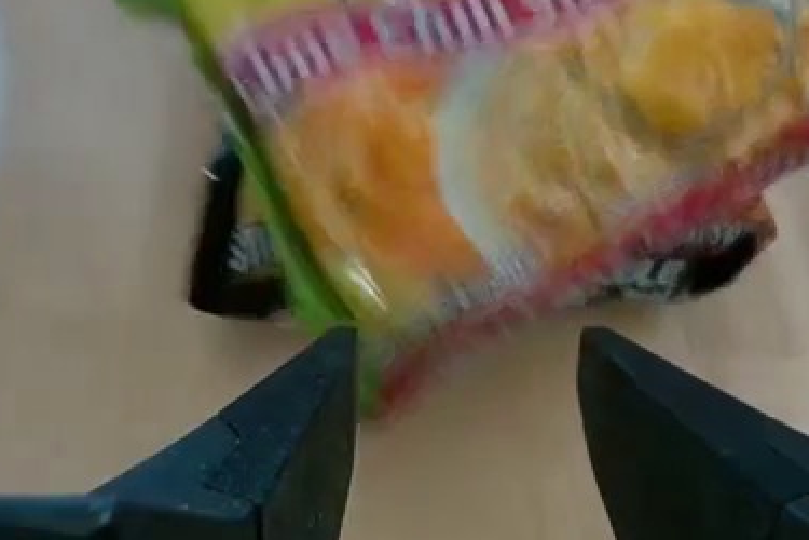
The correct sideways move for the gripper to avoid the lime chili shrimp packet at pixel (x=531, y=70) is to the left.
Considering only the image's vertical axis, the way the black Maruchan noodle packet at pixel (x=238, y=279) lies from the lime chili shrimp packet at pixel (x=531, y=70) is down.
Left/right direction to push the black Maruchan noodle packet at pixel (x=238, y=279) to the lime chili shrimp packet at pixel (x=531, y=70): right.
